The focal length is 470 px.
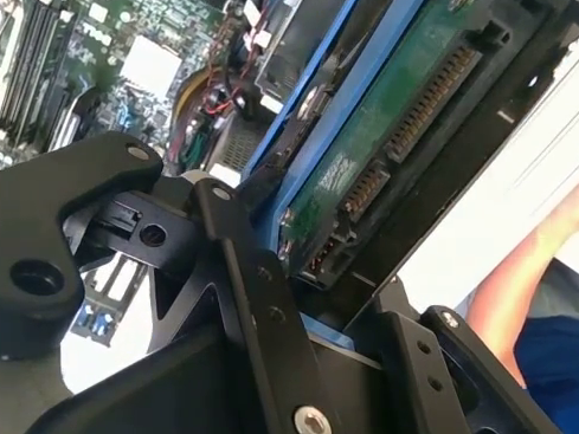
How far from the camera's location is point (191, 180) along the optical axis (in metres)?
0.124

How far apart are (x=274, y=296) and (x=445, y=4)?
0.074 meters

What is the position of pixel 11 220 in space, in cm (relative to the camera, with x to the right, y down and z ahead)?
(-4.4, 0.1, 7.3)

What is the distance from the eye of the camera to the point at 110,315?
442 millimetres

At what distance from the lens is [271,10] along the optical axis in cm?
36.6

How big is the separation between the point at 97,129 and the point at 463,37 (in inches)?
17.61

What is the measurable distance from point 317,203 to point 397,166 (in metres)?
0.024

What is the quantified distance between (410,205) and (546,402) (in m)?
0.922

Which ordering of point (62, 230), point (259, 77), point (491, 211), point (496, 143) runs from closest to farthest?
point (62, 230) → point (496, 143) → point (259, 77) → point (491, 211)

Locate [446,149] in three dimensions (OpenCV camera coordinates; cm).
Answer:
(3.4, -1.4, 10.1)

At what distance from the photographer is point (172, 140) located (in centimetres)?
40.8

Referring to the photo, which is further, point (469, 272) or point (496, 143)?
point (469, 272)

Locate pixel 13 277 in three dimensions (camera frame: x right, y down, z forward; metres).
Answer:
(-0.040, 0.009, 0.066)

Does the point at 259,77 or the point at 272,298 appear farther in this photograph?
the point at 259,77

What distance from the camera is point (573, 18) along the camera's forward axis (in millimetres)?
89

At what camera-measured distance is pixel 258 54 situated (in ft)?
1.291

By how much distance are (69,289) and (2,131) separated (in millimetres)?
495

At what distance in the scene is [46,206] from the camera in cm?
7.9

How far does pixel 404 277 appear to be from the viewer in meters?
0.597

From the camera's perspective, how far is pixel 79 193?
0.284 ft

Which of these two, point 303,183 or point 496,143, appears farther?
point 303,183

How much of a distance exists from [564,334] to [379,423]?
41.31 inches

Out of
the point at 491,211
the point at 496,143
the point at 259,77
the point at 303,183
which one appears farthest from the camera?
the point at 491,211
